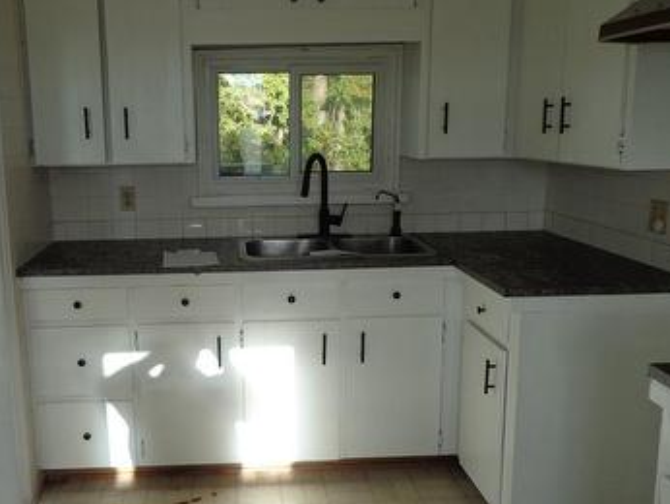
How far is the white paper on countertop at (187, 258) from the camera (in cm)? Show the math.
Edge pixels: (162, 259), (218, 257)
Physical span ≈ 24.1 cm
Span in the image = √((218 − 162)² + (259 − 257)²) = 56 px
Focal length ≈ 660 px
Depth = focal length × physical span / span in the image = 660 × 24.1 / 56 = 284.0 cm
